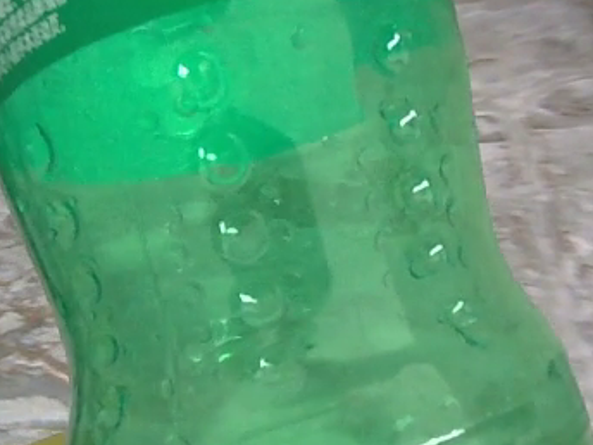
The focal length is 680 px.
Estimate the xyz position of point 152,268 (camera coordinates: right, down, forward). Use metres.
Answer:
(-0.013, 0.004, 0.060)

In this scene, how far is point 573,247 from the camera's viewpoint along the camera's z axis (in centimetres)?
35.0

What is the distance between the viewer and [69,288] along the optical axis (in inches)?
2.55

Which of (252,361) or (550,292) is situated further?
(550,292)

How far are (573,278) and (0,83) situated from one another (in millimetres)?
329

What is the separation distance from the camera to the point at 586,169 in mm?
372

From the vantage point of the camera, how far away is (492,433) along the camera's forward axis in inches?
2.36

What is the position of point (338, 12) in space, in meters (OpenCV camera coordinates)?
(0.004, -0.020, 0.066)

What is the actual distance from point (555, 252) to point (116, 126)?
32.5cm

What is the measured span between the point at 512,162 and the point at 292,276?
329mm

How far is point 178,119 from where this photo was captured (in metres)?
0.061

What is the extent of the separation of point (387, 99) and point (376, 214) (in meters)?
0.012

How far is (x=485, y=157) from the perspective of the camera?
1.191ft

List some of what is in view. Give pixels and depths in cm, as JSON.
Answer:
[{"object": "green bottle", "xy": [273, 244], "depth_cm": 6.0}]

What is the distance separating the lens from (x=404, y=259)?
64 mm

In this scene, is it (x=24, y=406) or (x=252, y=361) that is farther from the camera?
(x=24, y=406)

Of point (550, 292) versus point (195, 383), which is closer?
point (195, 383)

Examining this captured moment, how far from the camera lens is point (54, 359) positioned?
28.4cm
